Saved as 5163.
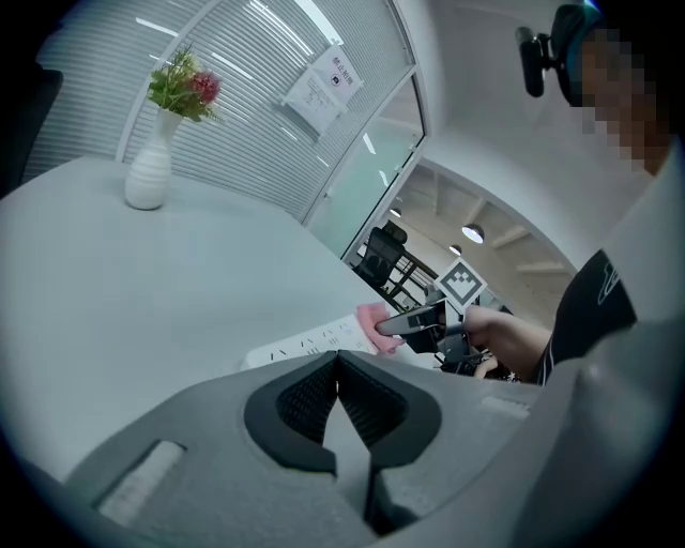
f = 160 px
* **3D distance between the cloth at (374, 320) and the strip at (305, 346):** 15 centimeters
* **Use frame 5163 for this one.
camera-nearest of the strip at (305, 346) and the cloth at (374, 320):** the strip
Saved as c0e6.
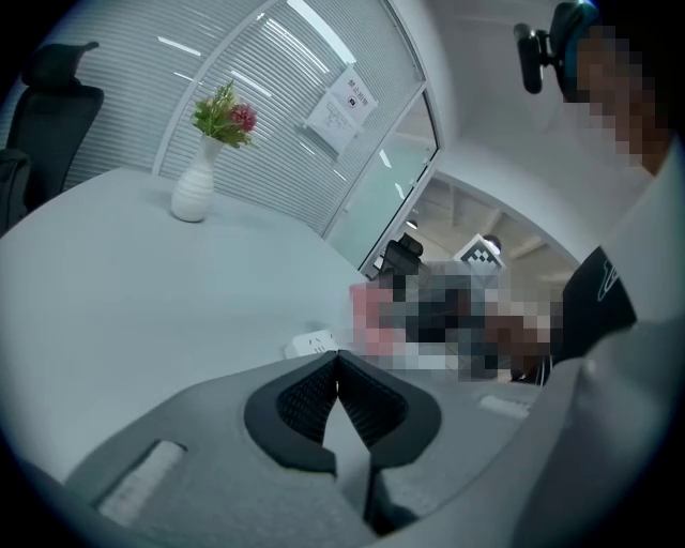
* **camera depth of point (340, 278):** 54 centimeters
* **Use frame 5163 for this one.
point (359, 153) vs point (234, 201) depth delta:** 124 centimeters
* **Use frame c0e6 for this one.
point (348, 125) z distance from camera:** 82 centimeters
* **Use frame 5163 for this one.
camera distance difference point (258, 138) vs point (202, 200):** 21 centimeters
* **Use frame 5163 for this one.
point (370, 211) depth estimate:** 199 centimeters
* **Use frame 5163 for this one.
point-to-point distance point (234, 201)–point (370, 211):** 172 centimeters
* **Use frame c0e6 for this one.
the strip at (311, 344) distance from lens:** 20 centimeters
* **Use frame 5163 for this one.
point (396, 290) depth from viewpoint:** 212 centimeters
